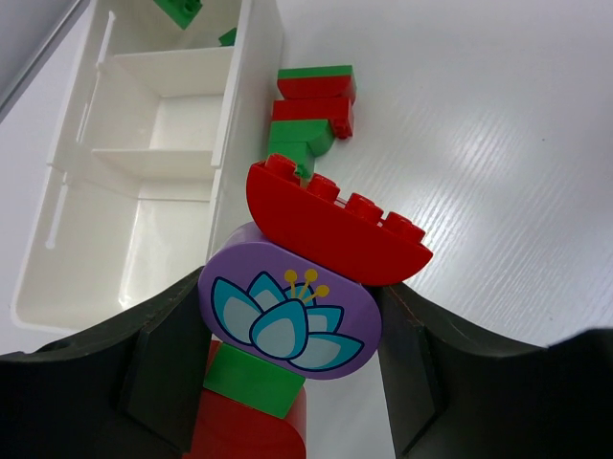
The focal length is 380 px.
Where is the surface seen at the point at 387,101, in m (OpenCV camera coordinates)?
(0.066, -0.110, 0.320)

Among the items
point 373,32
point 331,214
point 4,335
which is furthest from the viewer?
point 4,335

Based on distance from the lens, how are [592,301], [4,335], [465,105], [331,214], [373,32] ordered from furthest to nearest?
[4,335], [373,32], [465,105], [592,301], [331,214]

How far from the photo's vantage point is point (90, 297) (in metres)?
0.309

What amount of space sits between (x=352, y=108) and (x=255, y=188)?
0.239m

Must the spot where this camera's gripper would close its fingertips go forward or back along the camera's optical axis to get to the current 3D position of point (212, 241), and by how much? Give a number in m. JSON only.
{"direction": "forward", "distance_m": 0.087}

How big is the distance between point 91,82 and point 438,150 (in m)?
0.285

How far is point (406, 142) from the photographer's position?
0.308 m

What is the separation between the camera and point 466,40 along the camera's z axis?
31.6cm

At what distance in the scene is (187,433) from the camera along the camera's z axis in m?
0.111

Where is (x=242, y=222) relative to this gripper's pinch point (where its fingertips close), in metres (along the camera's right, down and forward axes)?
(-0.044, -0.024, 0.134)

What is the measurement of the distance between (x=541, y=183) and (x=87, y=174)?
0.353m

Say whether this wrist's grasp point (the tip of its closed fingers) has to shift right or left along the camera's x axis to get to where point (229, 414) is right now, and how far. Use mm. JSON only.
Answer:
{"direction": "left", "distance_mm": 22}

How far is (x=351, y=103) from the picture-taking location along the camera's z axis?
32.3 cm

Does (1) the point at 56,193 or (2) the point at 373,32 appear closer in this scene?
(1) the point at 56,193

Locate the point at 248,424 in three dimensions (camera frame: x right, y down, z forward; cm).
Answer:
(-2.2, 6.9, 13.2)

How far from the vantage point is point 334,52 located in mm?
344

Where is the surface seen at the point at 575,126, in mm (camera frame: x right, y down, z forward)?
(199, -78, 279)

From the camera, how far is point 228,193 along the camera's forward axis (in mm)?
253

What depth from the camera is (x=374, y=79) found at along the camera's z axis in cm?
32.8

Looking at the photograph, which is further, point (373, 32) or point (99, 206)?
point (373, 32)

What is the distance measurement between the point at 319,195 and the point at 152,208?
28.0 cm

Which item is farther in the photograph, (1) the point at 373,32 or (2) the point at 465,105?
(1) the point at 373,32

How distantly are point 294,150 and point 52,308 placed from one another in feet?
0.710

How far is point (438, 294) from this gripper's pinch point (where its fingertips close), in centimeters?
16.4

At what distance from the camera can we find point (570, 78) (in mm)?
288
